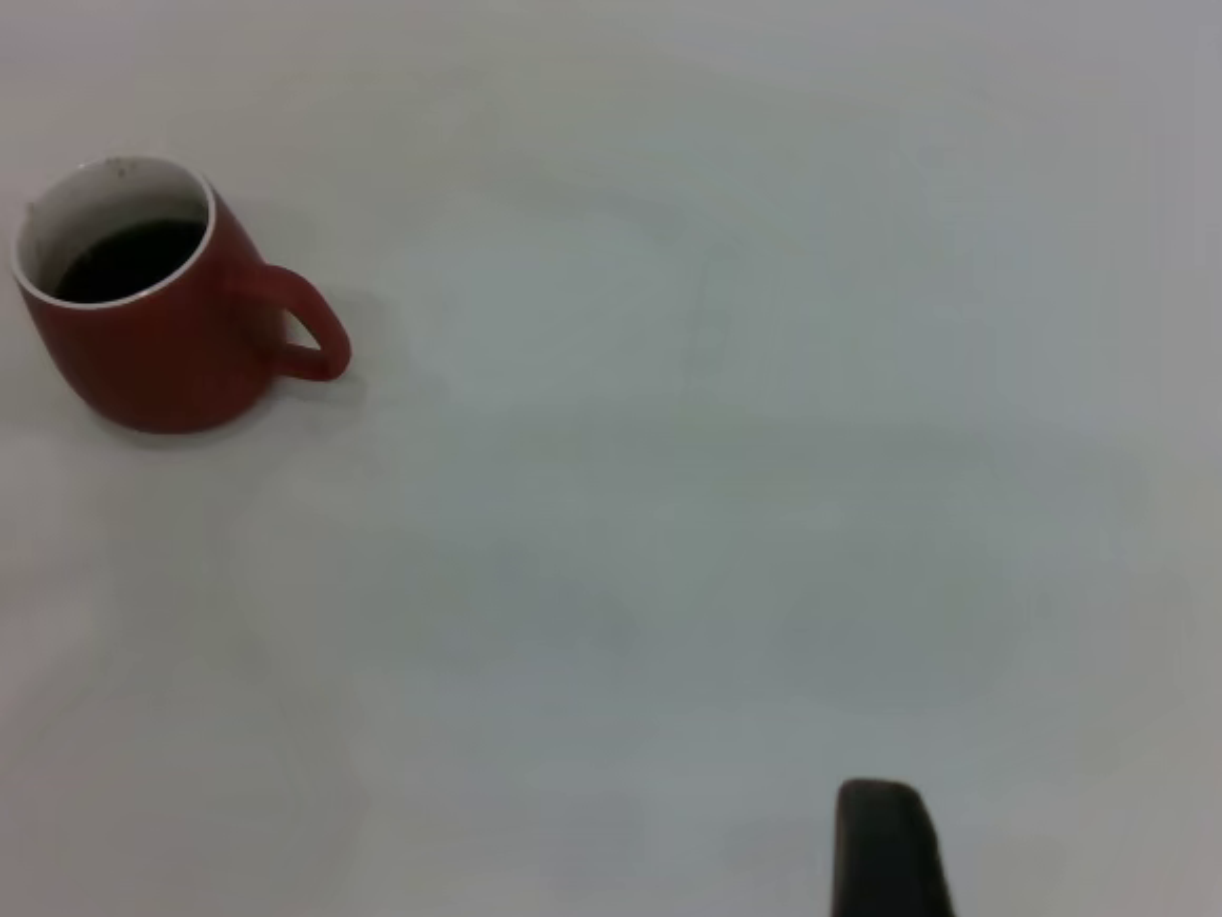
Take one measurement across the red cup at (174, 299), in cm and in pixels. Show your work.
Actual size ≈ 10.1 cm
Edge pixels: (80, 394), (242, 232)
Size in the image = √((242 - 80)² + (394 - 232)²) = 229 px
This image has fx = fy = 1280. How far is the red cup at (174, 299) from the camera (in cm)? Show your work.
Distance from the camera = focal length · actual size / size in the image = 1280 · 10.1 / 229 = 56.5 cm
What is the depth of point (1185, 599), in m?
0.53
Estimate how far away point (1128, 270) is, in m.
0.62
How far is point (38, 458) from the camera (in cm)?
56.5
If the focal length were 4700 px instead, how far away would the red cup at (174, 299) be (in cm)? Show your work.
Distance from the camera = focal length · actual size / size in the image = 4700 · 10.1 / 229 = 207.3 cm
